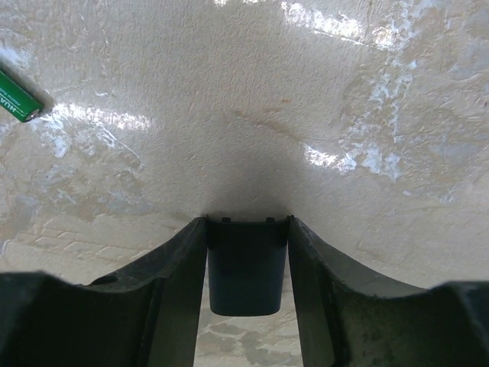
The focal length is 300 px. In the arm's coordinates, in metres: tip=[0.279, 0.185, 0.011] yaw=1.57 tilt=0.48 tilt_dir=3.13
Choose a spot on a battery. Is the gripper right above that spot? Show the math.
Battery: pixel (16, 99)
Spot straight below the gripper: (247, 224)
Offset right in the picture ≈ -0.090 m
Offset up in the picture ≈ 0.061 m
Picture right, in the arm's axes = (cos(yaw), sin(yaw)) = (cos(1.57), sin(1.57)) = (0.001, 1.000)
Picture up, in the arm's axes = (-sin(yaw), cos(yaw)) = (-1.000, 0.001)
Move = offset right × picture right + offset up × picture up = -0.090 × (0.001, 1.000) + 0.061 × (-1.000, 0.001) = (-0.061, -0.090) m
Goal = tip + move = (0.279, 0.185) + (-0.061, -0.090) = (0.218, 0.095) m
Distance to move = √((-0.061)² + (-0.090)²) = 0.109 m
Lined up (within 0.02 m)? 0.109 ≥ 0.02, so no
